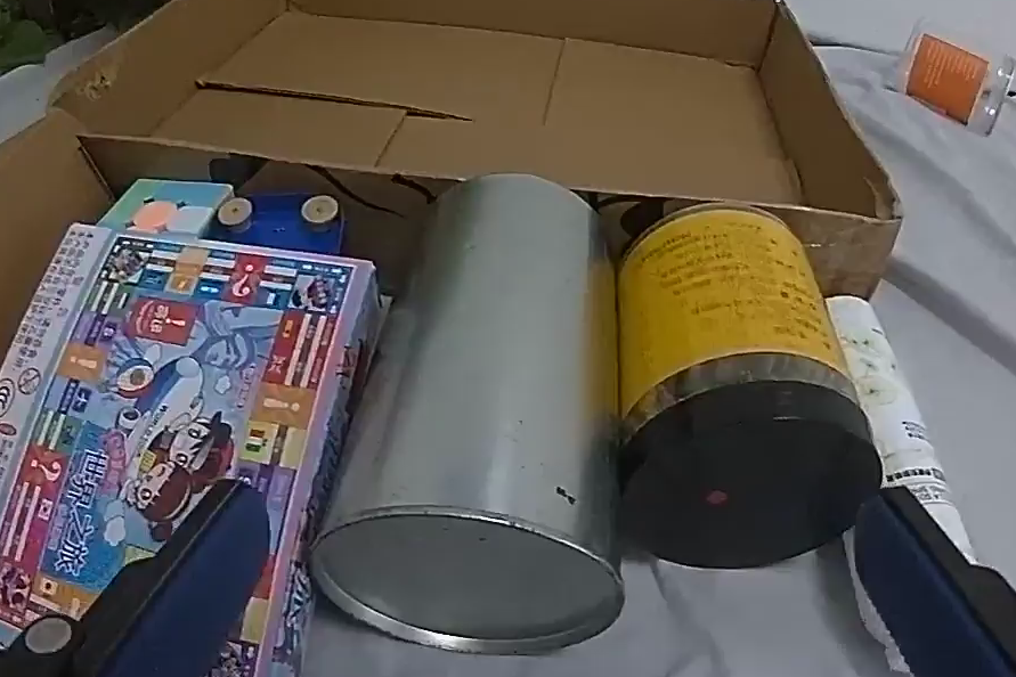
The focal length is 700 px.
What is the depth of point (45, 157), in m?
0.23
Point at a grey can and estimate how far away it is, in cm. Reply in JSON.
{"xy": [469, 532], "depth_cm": 14.4}
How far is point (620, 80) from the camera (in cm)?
49.9
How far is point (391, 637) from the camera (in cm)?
17.2
